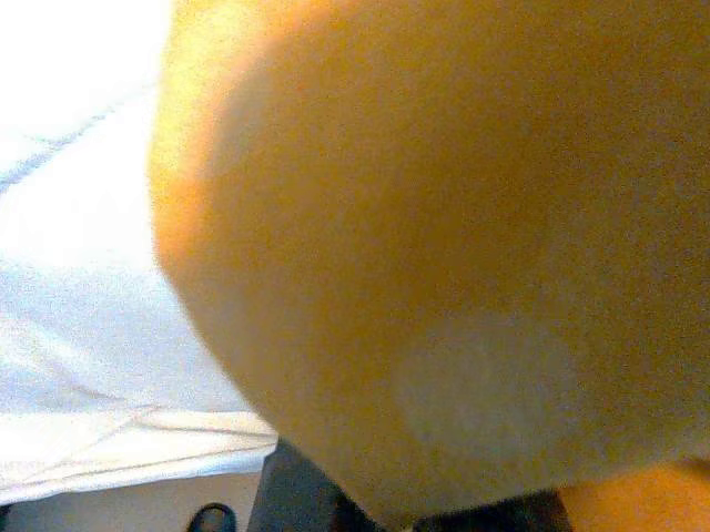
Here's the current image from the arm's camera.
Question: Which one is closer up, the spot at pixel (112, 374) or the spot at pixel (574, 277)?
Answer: The spot at pixel (574, 277) is nearer.

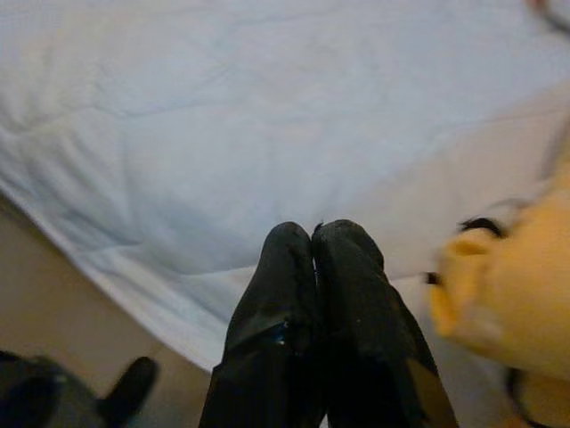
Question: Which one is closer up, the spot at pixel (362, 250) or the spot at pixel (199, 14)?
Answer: The spot at pixel (362, 250) is nearer.

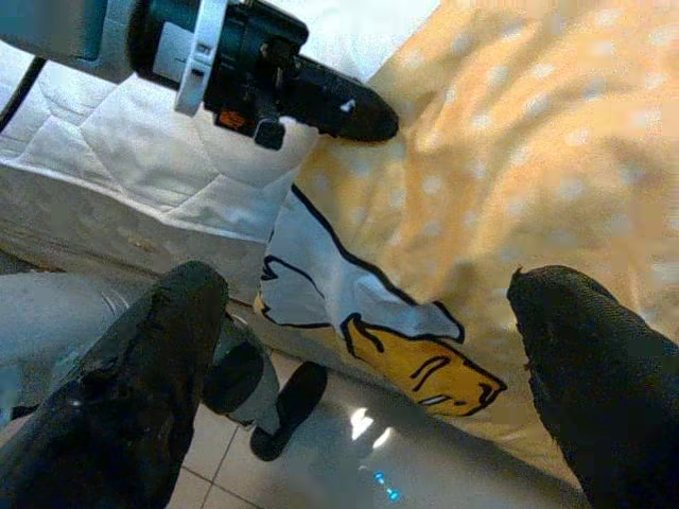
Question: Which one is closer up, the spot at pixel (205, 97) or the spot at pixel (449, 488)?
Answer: The spot at pixel (205, 97) is nearer.

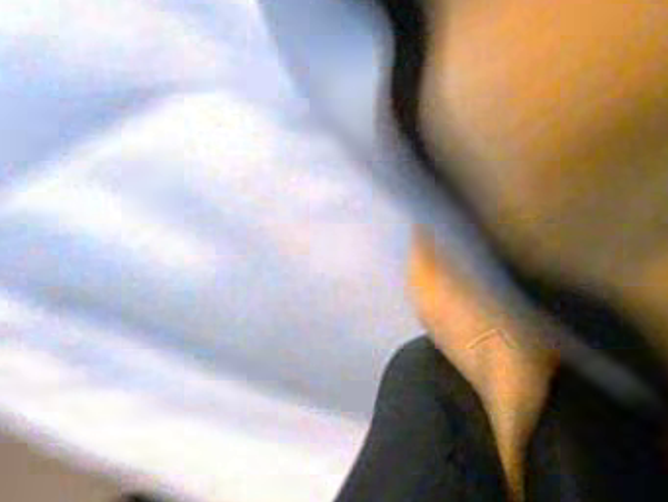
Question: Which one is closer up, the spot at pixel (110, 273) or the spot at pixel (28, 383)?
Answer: The spot at pixel (110, 273) is nearer.

